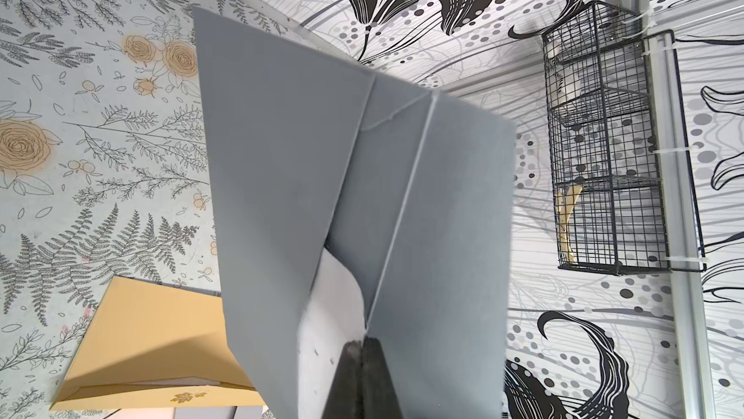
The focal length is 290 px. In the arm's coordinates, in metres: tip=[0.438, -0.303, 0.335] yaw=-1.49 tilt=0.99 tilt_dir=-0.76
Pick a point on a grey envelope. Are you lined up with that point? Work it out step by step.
Grey envelope: at (298, 162)
Spot straight below the gripper: (357, 351)
Gap right in the image ≈ -0.014 m
Gap up in the image ≈ 0.059 m
Image right, in the arm's axes = (cos(yaw), sin(yaw)) = (cos(-1.49), sin(-1.49)) = (0.081, -0.997)
Image up, in the arm's axes = (-sin(yaw), cos(yaw)) = (0.997, 0.081)
Move = gap right × image right + gap up × image up = -0.014 × (0.081, -0.997) + 0.059 × (0.997, 0.081) = (0.058, 0.019) m
New position = tip + move = (0.438, -0.303) + (0.058, 0.019) = (0.496, -0.284) m
Distance to move = √(0.058² + 0.019²) = 0.061 m
Lined up (within 0.02 m)? 0.061 ≥ 0.02, so no
